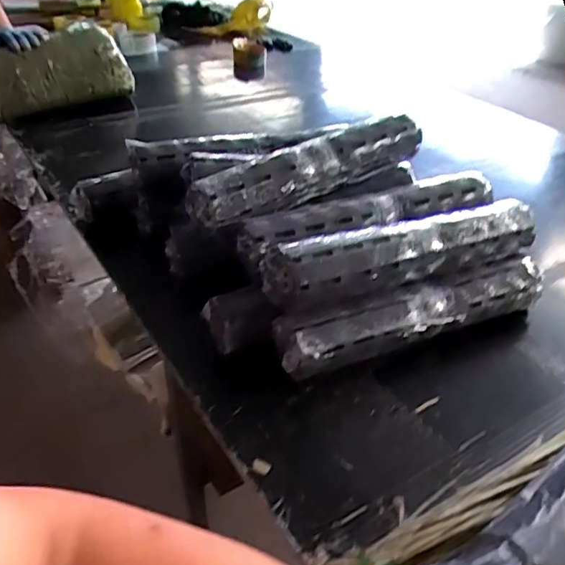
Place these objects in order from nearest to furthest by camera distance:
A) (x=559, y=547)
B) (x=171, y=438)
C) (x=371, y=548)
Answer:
(x=559, y=547)
(x=371, y=548)
(x=171, y=438)

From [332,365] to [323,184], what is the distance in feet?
0.970

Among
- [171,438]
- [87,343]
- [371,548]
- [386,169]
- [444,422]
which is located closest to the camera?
[371,548]

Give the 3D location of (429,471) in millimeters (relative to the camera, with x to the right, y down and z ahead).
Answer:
(157, 202, 594)

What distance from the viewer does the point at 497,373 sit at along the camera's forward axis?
72.4cm

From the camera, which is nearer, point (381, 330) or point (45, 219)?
point (381, 330)

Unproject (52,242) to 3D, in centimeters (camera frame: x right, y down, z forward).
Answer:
(-74.6, -12.9, 181.7)

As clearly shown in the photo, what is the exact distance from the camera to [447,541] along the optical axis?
0.535 meters

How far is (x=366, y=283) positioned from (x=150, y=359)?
2.577 ft

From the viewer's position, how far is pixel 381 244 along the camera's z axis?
71.4cm

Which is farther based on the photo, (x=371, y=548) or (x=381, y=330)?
(x=381, y=330)

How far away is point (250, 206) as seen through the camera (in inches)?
30.67

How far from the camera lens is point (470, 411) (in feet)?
2.186

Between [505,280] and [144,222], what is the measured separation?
56.2 centimetres

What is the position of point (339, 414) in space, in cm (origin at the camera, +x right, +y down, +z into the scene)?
(6.6, 15.4, 64.8)

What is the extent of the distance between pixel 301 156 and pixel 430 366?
35.8cm

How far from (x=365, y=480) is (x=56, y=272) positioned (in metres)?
1.524

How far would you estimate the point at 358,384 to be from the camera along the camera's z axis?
67.7 centimetres

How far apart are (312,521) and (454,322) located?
1.114ft

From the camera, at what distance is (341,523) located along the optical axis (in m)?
0.546

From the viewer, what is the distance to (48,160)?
124.1cm

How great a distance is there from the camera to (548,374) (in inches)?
28.28

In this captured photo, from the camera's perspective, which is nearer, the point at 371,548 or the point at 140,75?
the point at 371,548
